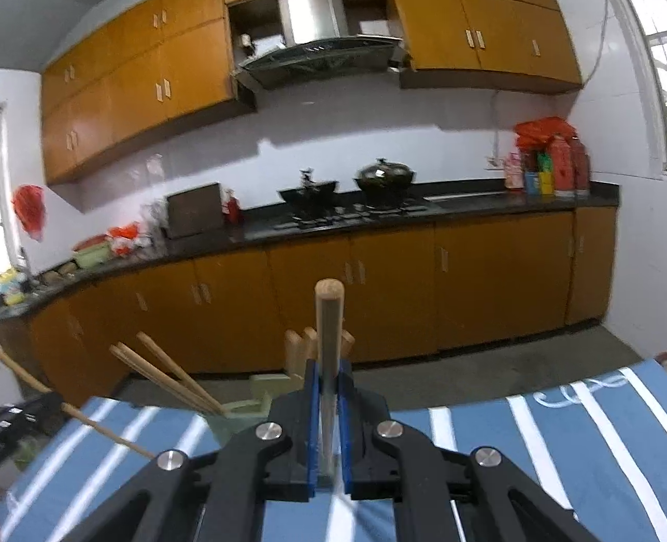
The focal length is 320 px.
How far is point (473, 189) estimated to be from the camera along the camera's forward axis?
183.0cm

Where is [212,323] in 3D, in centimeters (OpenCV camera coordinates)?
(-62.9, 26.6, 156.1)

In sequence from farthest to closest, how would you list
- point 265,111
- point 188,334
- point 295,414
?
point 265,111 → point 188,334 → point 295,414

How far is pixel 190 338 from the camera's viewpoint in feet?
5.244

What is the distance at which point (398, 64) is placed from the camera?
1563 mm

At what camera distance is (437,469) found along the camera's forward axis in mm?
61

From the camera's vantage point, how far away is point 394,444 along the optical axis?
2.77 inches

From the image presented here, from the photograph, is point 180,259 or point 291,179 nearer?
point 180,259

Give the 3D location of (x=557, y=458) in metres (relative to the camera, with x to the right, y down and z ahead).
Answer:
(0.304, 0.244, 0.291)

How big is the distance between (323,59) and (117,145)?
133.0cm

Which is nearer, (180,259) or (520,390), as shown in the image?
(520,390)

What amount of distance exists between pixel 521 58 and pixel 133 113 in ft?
7.334

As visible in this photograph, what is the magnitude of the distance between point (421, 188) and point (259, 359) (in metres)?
1.375

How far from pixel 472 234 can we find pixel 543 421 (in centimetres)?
112.8

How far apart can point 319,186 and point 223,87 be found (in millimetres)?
762

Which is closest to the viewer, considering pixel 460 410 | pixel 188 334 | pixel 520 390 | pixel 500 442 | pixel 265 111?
pixel 500 442

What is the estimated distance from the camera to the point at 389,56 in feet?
4.647

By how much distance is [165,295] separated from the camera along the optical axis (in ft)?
5.012

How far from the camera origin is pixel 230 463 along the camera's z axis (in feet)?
0.204

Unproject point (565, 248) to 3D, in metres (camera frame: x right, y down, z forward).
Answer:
(1.215, -0.139, 1.347)

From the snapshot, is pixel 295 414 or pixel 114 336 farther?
pixel 114 336

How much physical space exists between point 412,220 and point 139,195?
1.874 m

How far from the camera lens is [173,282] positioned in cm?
150.2
